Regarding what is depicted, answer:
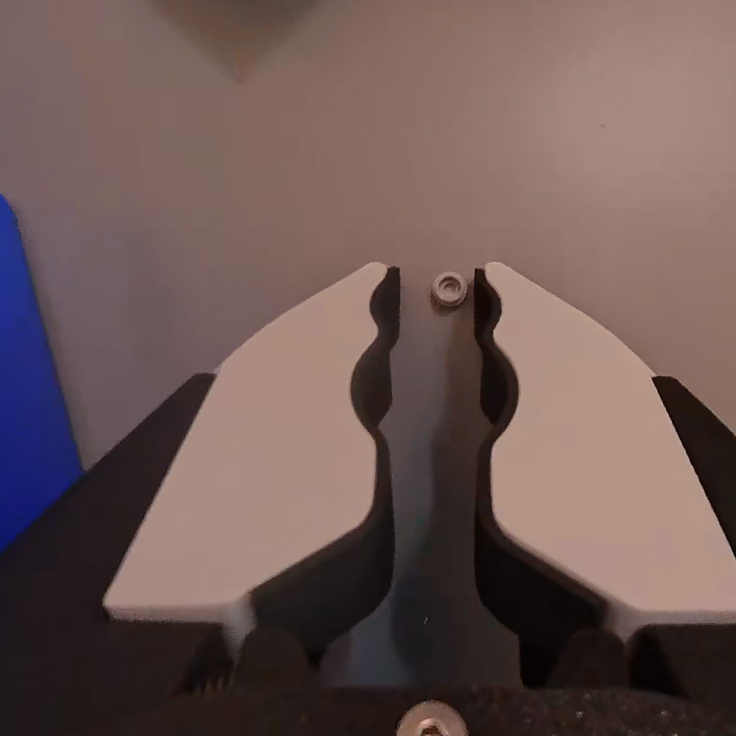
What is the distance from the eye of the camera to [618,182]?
0.139 m

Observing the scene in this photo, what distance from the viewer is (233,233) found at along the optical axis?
0.154 meters

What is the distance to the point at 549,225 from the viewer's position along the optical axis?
0.142 m

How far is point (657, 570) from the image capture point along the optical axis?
0.066 meters

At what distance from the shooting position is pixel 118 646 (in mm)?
65

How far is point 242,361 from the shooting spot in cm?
9.9

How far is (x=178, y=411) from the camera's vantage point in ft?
0.298

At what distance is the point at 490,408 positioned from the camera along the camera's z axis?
0.108 metres

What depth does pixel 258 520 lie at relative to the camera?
75mm
